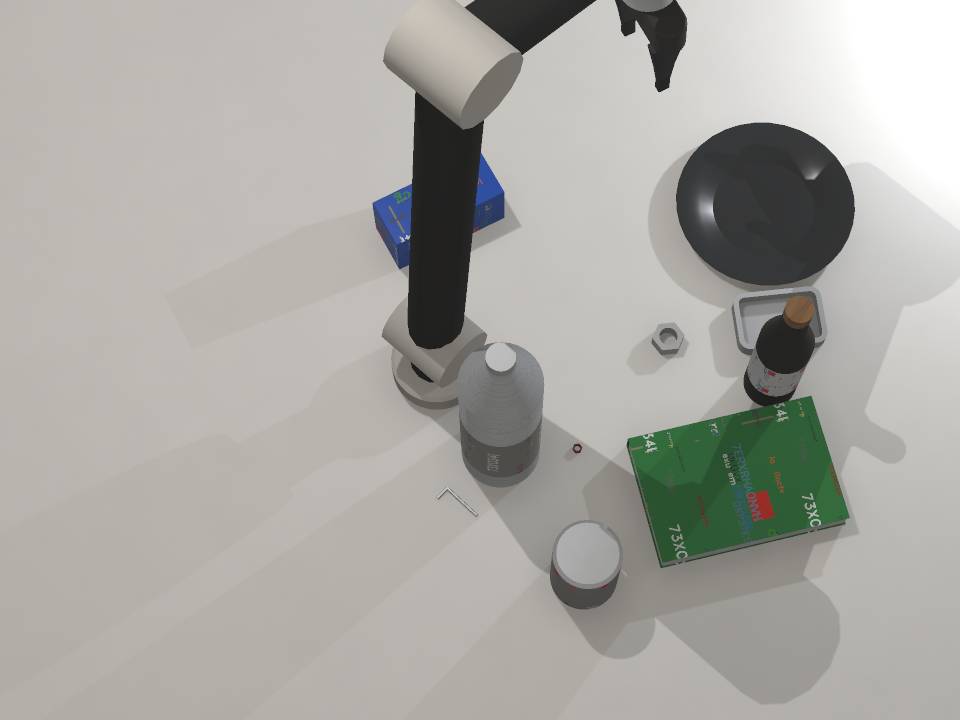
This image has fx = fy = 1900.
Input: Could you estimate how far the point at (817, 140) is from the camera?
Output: 2.25 meters
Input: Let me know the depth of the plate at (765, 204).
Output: 2.24 meters
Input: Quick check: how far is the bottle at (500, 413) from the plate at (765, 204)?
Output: 0.52 meters
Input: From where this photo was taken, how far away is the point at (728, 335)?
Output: 2.19 meters
